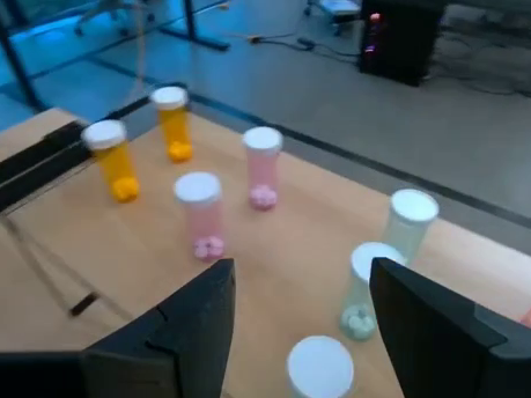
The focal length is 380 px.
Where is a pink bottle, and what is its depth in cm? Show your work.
Position in the image: (198, 189)
Opposite edges: (185, 220), (221, 211)
Apparent span = √((221 − 185)² + (220 − 211)²) = 37 px
Actual span ≈ 2.3 cm
Distance = focal length × actual span ÷ apparent span = 380 × 2.3 ÷ 37 = 23.6 cm
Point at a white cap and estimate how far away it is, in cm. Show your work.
Position in the image: (318, 360)
Opposite edges: (287, 369), (353, 369)
Apparent span = 353 − 287 = 66 px
Actual span ≈ 2.6 cm
Distance = focal length × actual span ÷ apparent span = 380 × 2.6 ÷ 66 = 15.0 cm
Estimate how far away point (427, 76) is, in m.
2.618
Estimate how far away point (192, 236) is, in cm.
24.9
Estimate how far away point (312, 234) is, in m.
0.277
